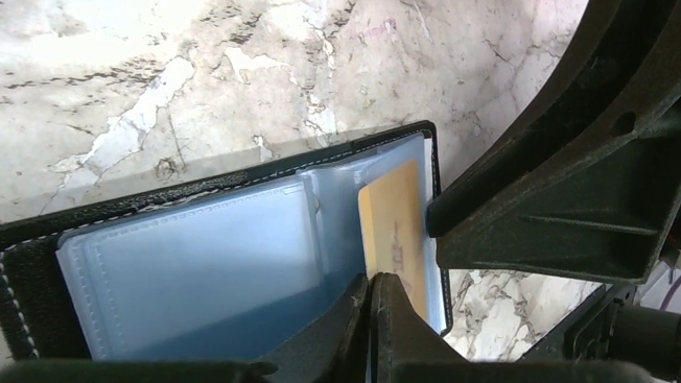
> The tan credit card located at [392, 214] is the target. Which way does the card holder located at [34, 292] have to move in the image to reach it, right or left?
right
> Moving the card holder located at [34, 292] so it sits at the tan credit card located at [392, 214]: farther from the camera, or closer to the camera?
farther
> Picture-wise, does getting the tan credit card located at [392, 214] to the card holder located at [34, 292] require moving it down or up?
down
